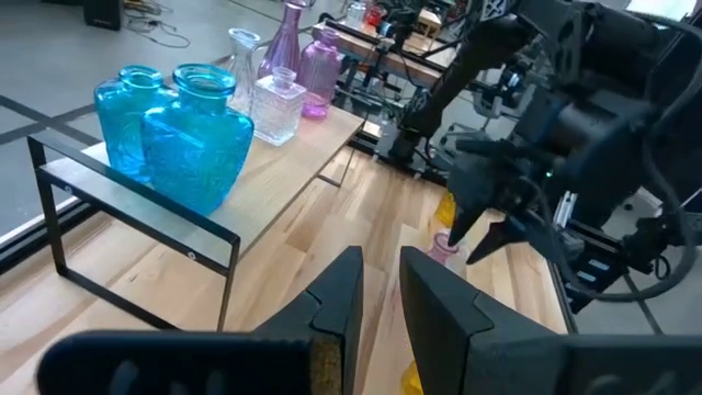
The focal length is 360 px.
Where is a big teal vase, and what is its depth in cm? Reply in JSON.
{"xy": [195, 133], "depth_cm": 27.1}
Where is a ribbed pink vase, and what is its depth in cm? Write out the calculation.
Position in the image: (320, 64)
Edges: (313, 118), (325, 27)
Span in pixels = √((325 - 313)² + (118 - 27)²) = 92 px
Physical span ≈ 13.2 cm
Depth = focal length · physical span / span in pixels = 360 · 13.2 / 92 = 51.7 cm
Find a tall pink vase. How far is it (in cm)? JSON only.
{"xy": [281, 56], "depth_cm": 54.2}
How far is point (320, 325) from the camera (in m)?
0.06
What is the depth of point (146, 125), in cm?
26.7
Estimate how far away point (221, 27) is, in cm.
376.9
